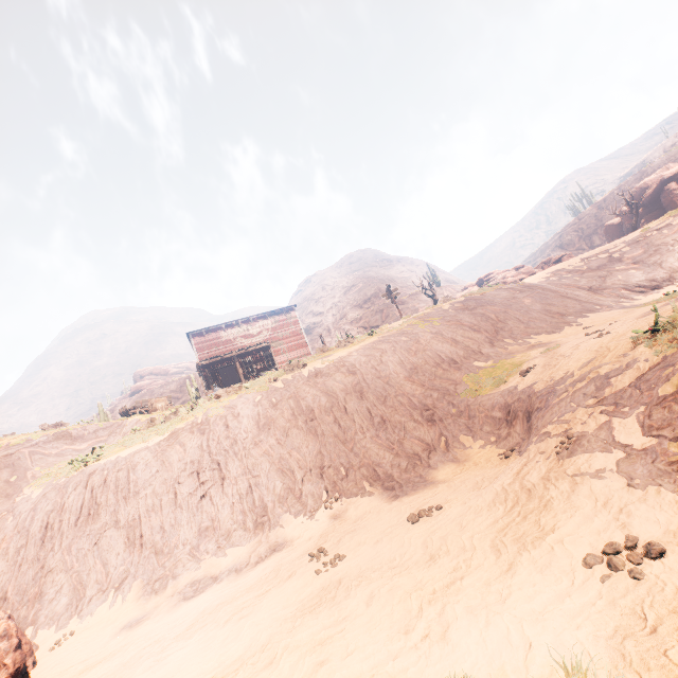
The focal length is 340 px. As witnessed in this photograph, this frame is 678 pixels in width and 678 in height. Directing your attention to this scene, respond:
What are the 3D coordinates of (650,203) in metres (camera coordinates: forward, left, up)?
(32.41, -29.82, 12.91)

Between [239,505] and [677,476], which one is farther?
[239,505]

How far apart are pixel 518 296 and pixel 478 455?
1272 centimetres

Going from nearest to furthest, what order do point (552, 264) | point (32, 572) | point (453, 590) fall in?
point (453, 590), point (32, 572), point (552, 264)

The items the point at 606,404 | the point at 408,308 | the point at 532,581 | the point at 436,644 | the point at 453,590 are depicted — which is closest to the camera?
the point at 436,644

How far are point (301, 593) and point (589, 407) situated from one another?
6.39 m

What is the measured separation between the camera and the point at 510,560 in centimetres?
454

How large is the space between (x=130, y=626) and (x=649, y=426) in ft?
37.0

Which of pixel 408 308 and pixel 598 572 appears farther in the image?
pixel 408 308

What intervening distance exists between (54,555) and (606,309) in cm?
2454

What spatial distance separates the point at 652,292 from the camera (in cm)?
2086

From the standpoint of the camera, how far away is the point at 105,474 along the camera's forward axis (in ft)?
41.8

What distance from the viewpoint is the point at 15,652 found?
6.88 m

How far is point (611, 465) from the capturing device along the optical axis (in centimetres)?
503

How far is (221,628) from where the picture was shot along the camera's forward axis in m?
6.04

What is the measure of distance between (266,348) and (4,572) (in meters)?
22.2

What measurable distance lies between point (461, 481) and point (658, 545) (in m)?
5.45

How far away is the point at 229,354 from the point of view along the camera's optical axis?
1134 inches

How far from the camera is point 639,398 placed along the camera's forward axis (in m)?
5.50

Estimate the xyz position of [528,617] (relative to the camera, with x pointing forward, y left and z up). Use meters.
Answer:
(3.54, -1.98, -2.91)

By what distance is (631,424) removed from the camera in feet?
17.5

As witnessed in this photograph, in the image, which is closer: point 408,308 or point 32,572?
point 32,572

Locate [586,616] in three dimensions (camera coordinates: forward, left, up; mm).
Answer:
(3275, -2390, -2677)
